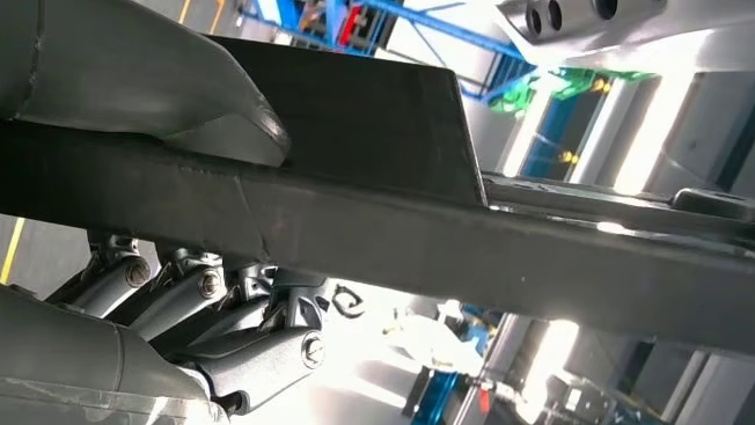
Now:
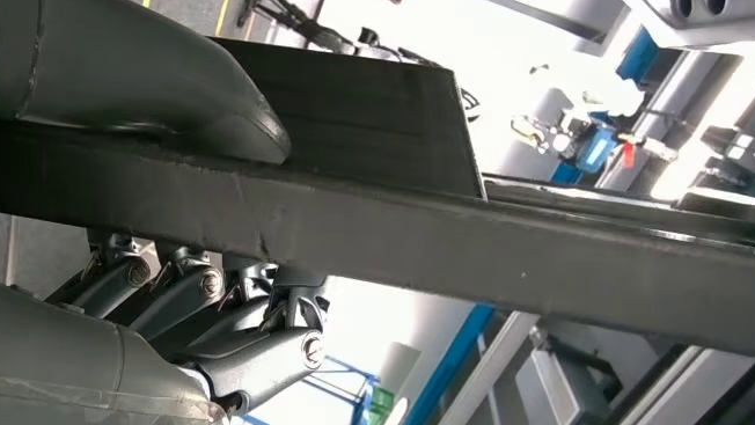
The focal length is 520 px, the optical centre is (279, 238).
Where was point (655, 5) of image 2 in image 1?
[517, 24]
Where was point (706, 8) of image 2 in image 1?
[551, 26]
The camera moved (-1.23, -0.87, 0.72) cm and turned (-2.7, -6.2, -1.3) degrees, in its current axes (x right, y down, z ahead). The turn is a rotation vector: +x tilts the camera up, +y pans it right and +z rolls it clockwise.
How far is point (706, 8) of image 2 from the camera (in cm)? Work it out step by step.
Match in image 1: (551, 26)
Lens distortion: small
Without the rotation = (551, 26) rotated by (2.7, 6.2, 1.3) degrees = (640, -11)
Shift in x = 640 - 706 = -66 px
Pixels from centre = 640 - 279 = 361 px
Depth = (focal length × move right - pixels from centre × move ahead) / shift = (520 × (-1.23) - 361 × 0.72) / (-66) = (-639.6 - 259.92) / (-66) = -899.52 / (-66) = 13.6 cm
